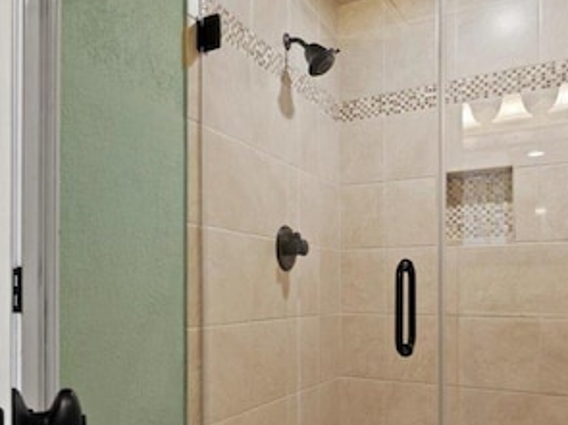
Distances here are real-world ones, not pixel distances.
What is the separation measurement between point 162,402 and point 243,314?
1.38 feet

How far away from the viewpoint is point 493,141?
2.30m

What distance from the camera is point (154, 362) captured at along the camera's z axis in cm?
149

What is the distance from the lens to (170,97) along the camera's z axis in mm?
1664

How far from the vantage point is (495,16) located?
7.77 ft

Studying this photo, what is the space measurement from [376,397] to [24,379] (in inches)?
48.5

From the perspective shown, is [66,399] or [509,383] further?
[509,383]

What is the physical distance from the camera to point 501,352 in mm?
2216

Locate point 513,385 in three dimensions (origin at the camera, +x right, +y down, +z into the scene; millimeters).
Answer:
(833, 648, 2211)

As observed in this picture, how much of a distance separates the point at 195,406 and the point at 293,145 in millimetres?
924

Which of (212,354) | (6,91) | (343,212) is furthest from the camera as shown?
(343,212)

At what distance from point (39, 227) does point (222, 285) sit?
2.34 ft

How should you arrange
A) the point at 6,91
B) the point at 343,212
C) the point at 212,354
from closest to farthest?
the point at 6,91
the point at 212,354
the point at 343,212

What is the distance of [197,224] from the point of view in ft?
5.62

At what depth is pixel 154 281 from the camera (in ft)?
4.98

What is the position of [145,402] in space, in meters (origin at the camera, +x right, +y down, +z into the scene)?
(-0.36, 0.50, 1.44)

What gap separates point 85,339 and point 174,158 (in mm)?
596

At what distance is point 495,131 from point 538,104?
19cm

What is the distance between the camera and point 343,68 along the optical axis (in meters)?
2.05

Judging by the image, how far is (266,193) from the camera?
193 cm

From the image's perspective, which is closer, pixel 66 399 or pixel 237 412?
pixel 66 399

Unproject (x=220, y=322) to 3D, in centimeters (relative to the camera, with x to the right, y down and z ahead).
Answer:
(-20, 34, 175)

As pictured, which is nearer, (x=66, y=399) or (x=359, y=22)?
(x=66, y=399)
